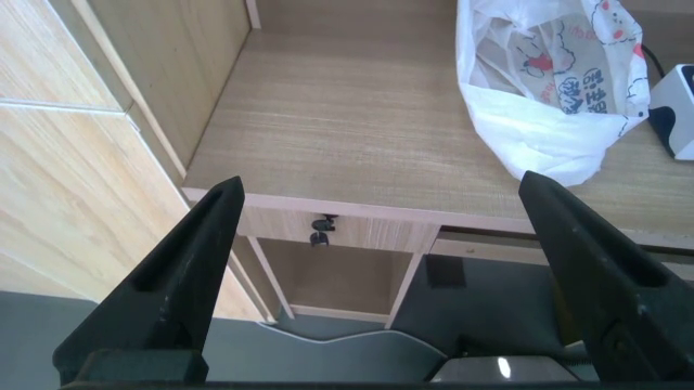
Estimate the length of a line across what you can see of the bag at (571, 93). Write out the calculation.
True size ≈ 22.5 cm
Edges: (461, 93), (650, 93)
Apparent size = 650 - 461 = 189 px
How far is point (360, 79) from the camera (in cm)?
52.6
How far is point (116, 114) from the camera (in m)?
0.33
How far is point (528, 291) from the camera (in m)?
1.08
